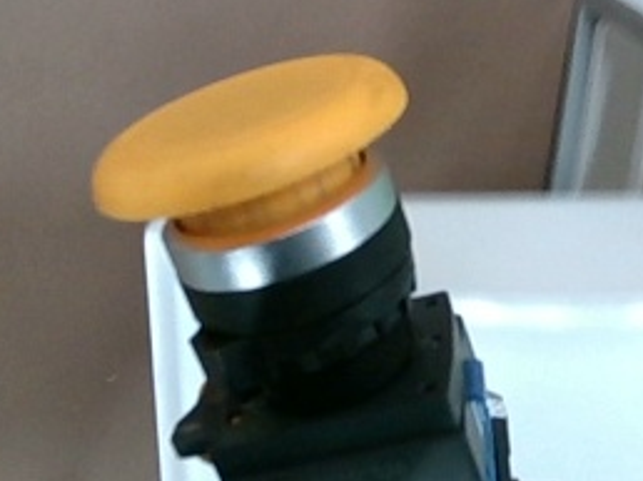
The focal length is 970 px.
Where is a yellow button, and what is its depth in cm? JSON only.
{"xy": [257, 150], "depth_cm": 11.1}
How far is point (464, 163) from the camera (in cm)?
47.0
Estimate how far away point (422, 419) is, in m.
0.118
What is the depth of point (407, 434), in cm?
11.9
